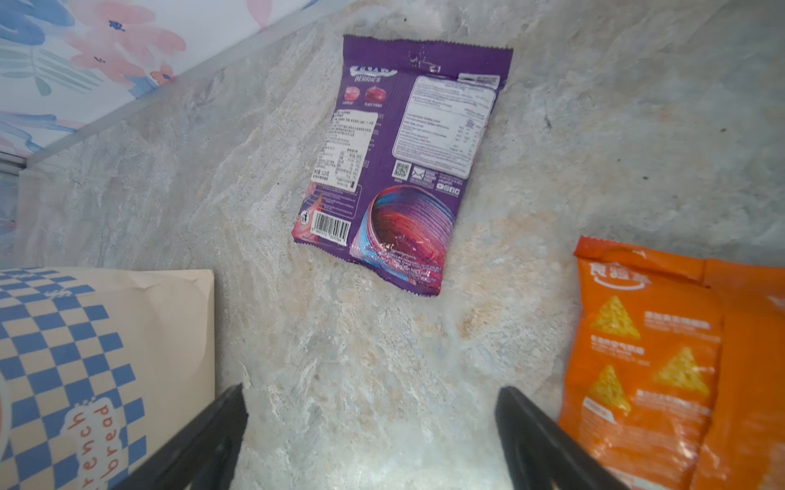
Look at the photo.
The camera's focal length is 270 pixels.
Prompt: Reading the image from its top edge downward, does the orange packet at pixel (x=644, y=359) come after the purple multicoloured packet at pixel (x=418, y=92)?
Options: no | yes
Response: yes

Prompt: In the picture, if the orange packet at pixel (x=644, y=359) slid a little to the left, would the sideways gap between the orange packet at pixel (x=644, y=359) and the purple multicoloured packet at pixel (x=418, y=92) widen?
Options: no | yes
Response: no

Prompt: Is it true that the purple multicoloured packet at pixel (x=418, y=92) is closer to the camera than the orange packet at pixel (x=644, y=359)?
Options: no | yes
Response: no

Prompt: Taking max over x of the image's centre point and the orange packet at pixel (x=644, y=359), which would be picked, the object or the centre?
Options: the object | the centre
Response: the object

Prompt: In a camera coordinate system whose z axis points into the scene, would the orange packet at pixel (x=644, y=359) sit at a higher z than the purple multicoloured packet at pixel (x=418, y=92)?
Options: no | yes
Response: no

